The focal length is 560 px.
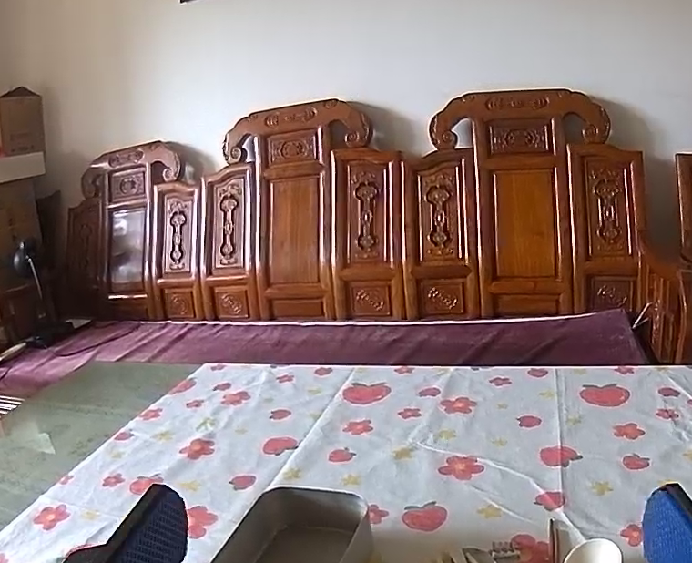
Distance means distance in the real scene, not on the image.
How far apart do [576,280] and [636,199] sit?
0.286m

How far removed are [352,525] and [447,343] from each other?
0.854 m

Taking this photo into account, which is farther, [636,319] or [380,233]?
[380,233]

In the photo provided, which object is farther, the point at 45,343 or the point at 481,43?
the point at 45,343

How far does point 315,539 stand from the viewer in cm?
54.9

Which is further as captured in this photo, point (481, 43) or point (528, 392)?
point (481, 43)

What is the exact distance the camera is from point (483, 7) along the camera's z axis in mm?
1495

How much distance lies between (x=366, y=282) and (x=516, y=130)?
62.6 centimetres

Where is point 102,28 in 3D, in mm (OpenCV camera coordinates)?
(-1002, -1028, 1954)

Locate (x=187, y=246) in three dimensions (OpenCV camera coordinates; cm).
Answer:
(-55.6, -12.8, 190.6)

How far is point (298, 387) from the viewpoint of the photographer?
3.147 ft

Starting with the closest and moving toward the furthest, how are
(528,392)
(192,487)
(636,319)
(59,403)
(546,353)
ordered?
(192,487) → (528,392) → (59,403) → (546,353) → (636,319)

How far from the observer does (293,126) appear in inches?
68.29

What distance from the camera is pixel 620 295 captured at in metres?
1.415

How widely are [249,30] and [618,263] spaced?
138.5cm

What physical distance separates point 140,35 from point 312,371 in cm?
159.3

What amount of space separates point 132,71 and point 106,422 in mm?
1530

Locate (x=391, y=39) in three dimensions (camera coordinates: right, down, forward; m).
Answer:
(0.123, -0.746, 1.611)

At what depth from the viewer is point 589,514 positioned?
20.50 inches

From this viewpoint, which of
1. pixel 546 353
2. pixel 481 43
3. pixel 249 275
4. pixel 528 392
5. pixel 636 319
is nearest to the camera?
pixel 528 392

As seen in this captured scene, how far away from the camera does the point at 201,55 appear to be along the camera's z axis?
183.3cm

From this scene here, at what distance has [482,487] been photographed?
23.74 inches

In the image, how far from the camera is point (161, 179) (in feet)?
6.379
